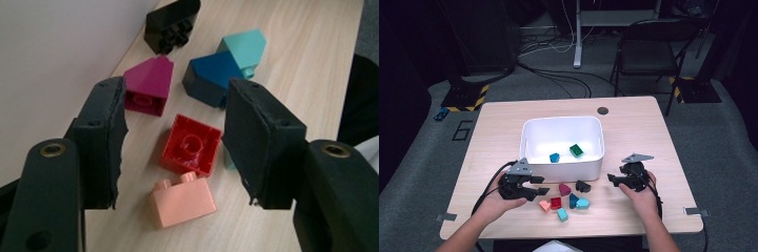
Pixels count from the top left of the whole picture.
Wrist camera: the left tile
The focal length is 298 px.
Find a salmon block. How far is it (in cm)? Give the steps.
Position in the image: (184, 202)
Endpoints: (175, 183), (188, 220)
Span in pixels = √((188 - 175)² + (220 - 183)²) = 39 px
Physical span ≈ 2.0 cm
Depth = focal length · physical span / span in pixels = 298 · 2.0 / 39 = 15.3 cm
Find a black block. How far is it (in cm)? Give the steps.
Position in the image: (173, 24)
Endpoints: (143, 39), (196, 15)
Span in pixels = √((196 - 143)² + (39 - 15)²) = 58 px
Physical span ≈ 4.6 cm
Depth = focal length · physical span / span in pixels = 298 · 4.6 / 58 = 23.6 cm
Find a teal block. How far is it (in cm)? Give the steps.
Position in the image: (244, 47)
Endpoints: (231, 34), (259, 60)
Span in pixels = √((259 - 231)² + (60 - 34)²) = 38 px
Physical span ≈ 2.8 cm
Depth = focal length · physical span / span in pixels = 298 · 2.8 / 38 = 22.0 cm
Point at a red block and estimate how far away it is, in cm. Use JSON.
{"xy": [190, 144], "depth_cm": 19.6}
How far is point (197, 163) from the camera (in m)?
0.19
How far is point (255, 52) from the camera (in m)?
0.22
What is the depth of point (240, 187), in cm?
20.0
